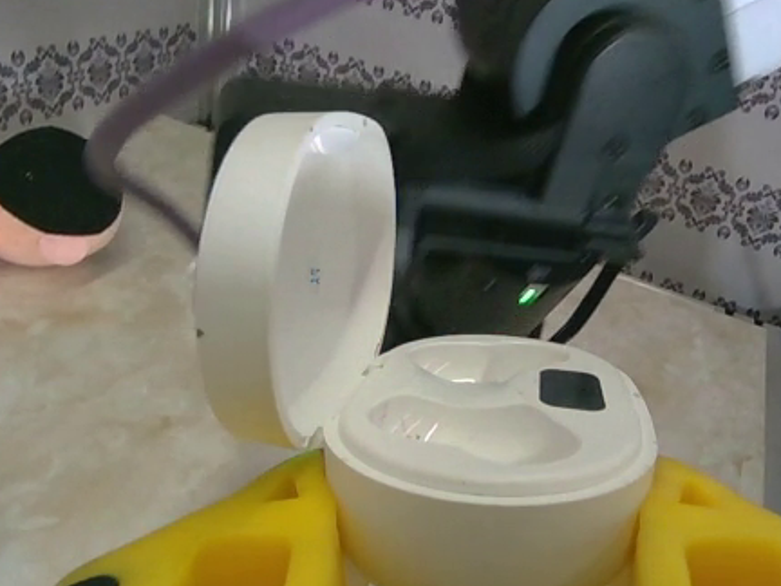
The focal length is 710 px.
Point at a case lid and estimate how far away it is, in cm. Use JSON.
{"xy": [299, 236], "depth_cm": 7.4}
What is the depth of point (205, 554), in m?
0.07
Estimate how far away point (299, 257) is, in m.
0.07
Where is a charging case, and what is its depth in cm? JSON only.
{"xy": [463, 465], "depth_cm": 7.1}
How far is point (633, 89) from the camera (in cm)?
18.4
